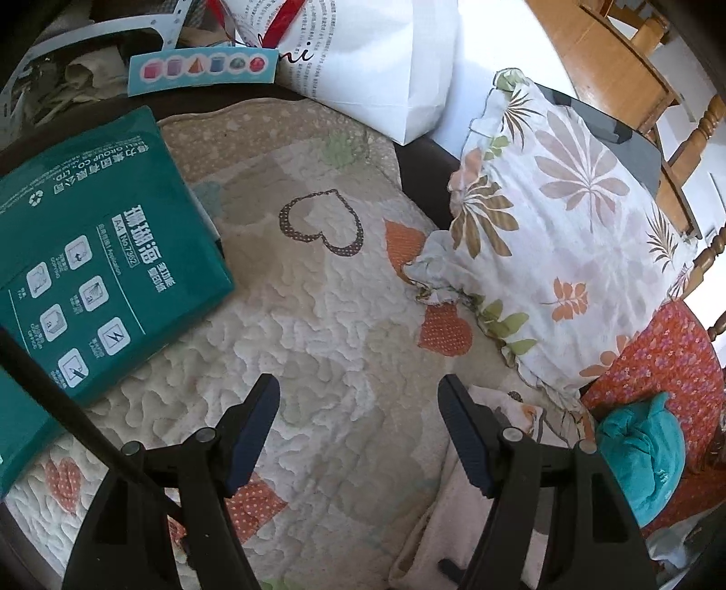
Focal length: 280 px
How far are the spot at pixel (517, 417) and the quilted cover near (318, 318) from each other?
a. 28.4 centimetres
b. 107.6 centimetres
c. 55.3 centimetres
a.
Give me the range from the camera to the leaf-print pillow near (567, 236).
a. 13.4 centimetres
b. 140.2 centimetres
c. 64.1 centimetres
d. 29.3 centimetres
d.
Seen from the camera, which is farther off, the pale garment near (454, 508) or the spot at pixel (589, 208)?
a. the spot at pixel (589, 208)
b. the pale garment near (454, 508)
a.
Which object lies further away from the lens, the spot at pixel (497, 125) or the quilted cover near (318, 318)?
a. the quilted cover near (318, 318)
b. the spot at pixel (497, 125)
b.
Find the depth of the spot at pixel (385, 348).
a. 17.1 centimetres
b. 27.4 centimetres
b.
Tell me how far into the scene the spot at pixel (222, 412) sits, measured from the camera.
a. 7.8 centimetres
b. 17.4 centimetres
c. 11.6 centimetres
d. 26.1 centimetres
b.
